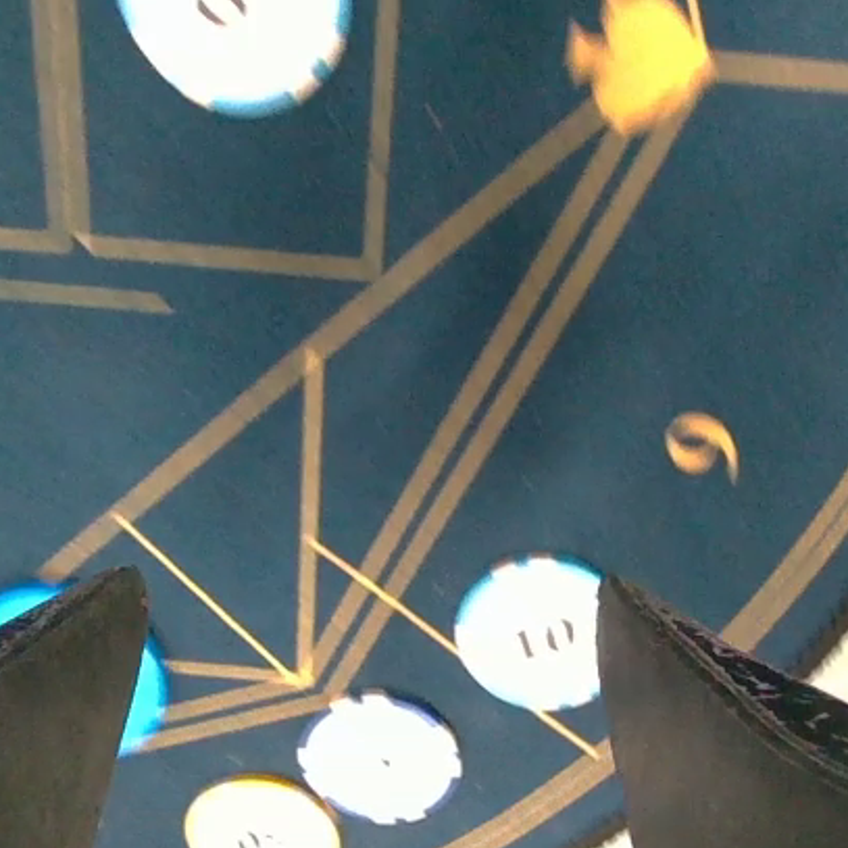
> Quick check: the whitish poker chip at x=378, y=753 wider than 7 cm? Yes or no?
no
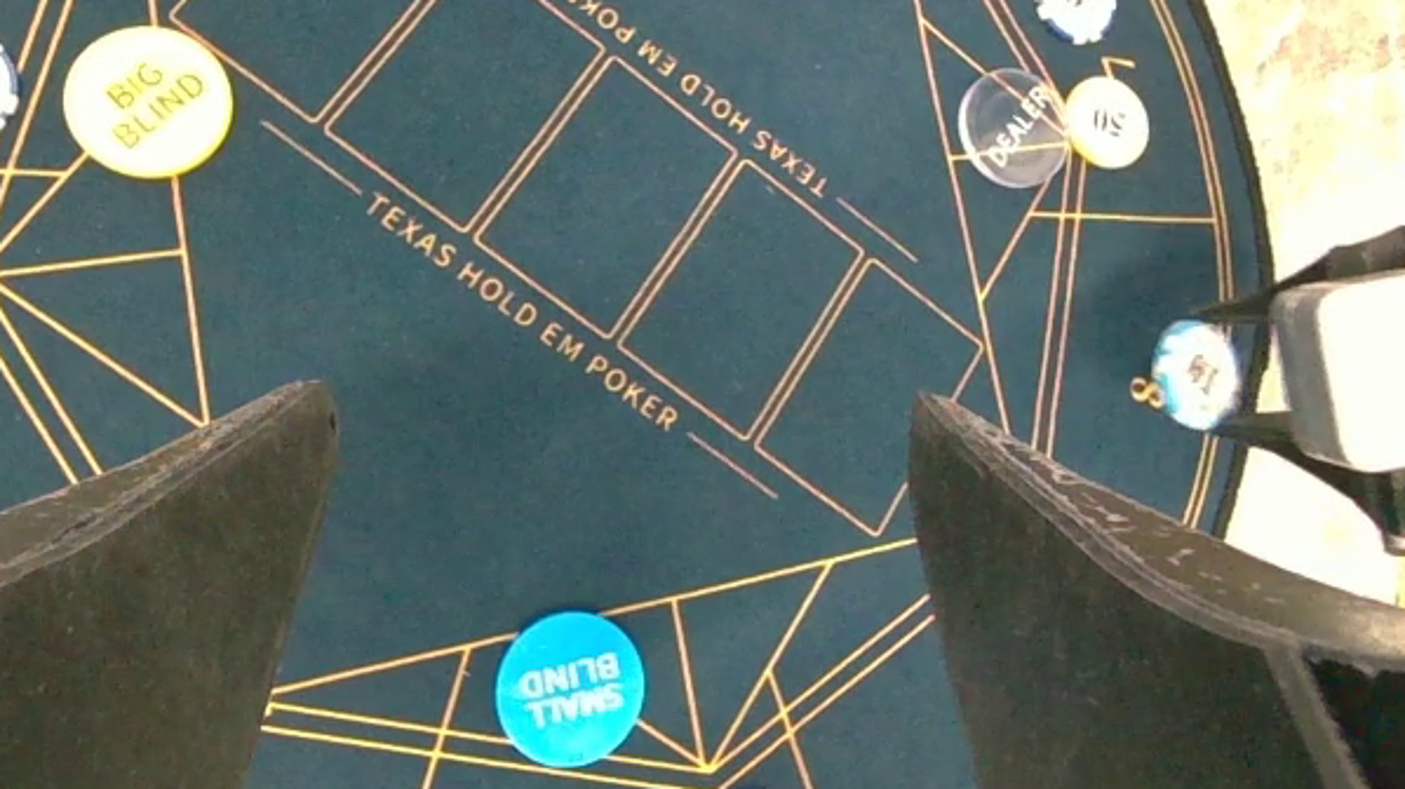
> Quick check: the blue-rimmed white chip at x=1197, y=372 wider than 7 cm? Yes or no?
no
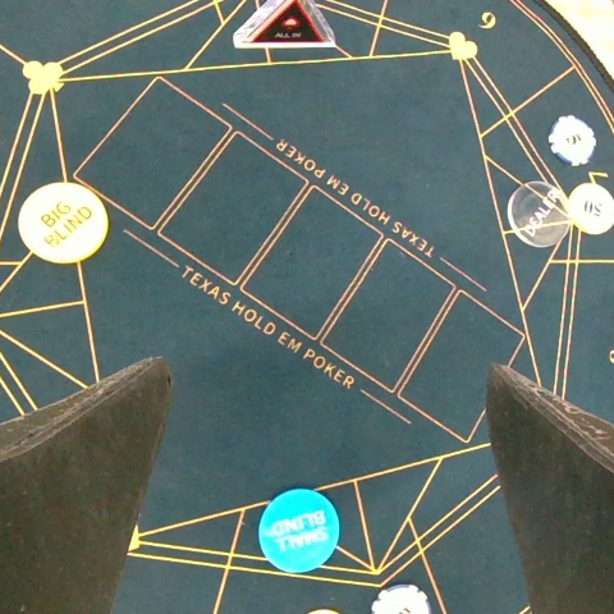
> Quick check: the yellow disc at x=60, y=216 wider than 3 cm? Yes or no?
yes
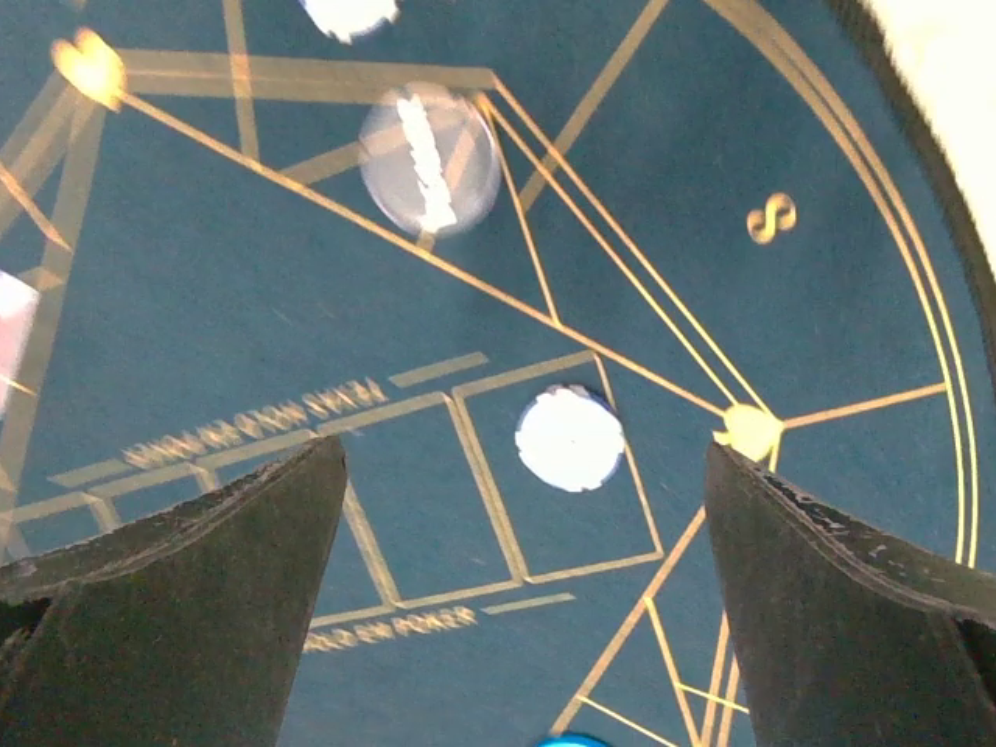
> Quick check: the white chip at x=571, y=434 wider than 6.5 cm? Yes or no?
no
